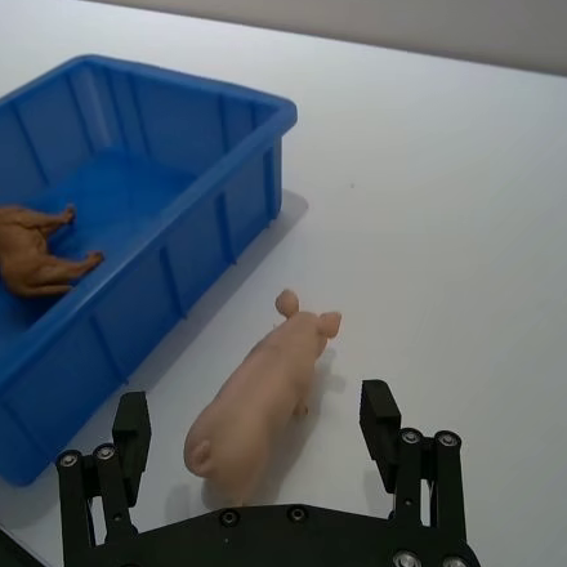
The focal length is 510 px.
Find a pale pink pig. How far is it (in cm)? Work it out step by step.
Position in the image: (262, 393)
Edge pixels: (208, 482), (318, 313)
Apparent size = √((318 - 208)² + (482 - 313)²) = 202 px
True size ≈ 8.3 cm
Distance from the camera = focal length · true size / apparent size = 510 · 8.3 / 202 = 21.0 cm
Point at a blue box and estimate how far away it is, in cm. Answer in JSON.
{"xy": [196, 84], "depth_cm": 31.7}
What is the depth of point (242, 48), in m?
0.52
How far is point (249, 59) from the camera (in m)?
0.50
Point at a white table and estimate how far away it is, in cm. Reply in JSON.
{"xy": [474, 219], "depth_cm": 31.5}
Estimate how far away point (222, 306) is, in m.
0.28
